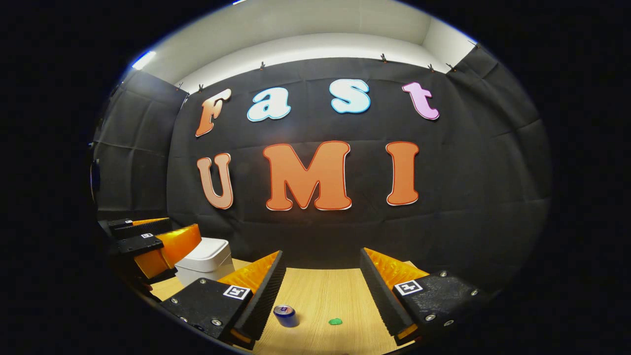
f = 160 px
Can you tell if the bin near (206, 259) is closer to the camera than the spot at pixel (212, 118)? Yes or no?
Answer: yes
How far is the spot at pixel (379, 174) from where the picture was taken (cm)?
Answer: 60.1 cm
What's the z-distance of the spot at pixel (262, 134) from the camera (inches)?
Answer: 26.2 in
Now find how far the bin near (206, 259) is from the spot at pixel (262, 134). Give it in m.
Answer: 0.607 m
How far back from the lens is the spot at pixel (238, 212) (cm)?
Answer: 67.4 cm
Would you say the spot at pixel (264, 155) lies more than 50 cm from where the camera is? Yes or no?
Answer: yes
